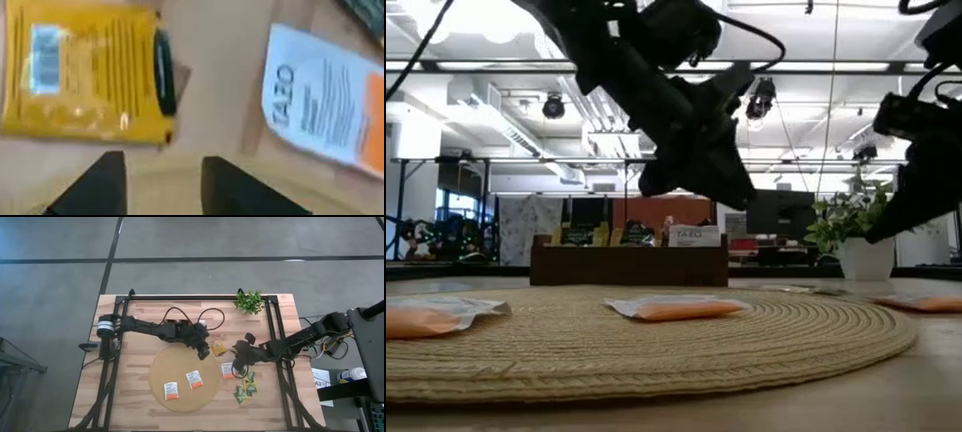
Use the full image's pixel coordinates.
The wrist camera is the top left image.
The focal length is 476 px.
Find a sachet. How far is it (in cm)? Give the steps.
Pixel: (87, 69)
Edge pixels: (4, 64), (186, 75)
Apparent size = sqrt((186 - 4)**2 + (75 - 64)**2) = 182 px
Physical size ~ 8.4 cm
Depth = focal length * physical size / apparent size = 476 * 8.4 / 182 = 22.0 cm
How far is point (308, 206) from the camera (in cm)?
22.1
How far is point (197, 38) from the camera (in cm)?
23.3
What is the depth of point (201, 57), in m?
0.23
